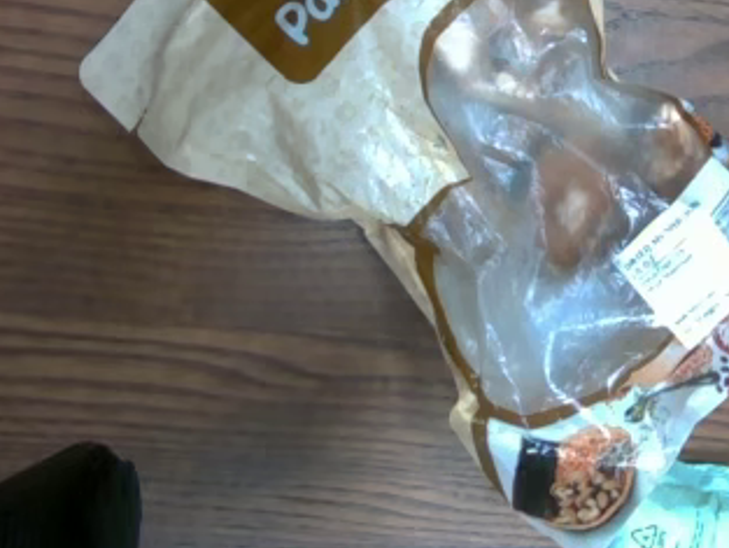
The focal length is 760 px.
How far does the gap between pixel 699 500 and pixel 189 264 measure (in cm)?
19.0

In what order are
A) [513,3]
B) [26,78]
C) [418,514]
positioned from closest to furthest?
[513,3]
[26,78]
[418,514]

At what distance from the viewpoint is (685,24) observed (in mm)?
246

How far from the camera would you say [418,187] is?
205 mm

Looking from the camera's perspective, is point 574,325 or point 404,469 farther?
point 404,469

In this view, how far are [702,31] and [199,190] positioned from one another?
0.590 ft

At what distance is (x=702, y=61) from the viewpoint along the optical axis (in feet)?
0.813

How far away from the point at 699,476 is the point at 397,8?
7.51 inches

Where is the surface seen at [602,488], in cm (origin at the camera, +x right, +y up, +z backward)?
(7.3, -6.6, -22.9)

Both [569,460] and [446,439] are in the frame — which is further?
[446,439]

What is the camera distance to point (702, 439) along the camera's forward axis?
0.268 metres

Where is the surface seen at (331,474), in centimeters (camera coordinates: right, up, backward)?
(-1.0, -6.8, -26.8)

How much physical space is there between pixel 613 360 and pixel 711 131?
0.263 ft

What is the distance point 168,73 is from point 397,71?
0.065m

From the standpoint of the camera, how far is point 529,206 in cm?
22.3

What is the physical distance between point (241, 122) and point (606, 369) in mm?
129

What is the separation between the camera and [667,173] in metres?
0.220

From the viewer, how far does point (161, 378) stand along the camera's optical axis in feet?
0.862

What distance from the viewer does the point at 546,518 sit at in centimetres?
22.1

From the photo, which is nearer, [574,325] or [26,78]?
[574,325]

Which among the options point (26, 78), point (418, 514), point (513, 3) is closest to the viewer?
point (513, 3)

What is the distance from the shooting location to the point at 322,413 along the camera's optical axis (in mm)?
265

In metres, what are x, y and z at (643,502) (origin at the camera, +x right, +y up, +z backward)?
(0.094, -0.077, -0.248)
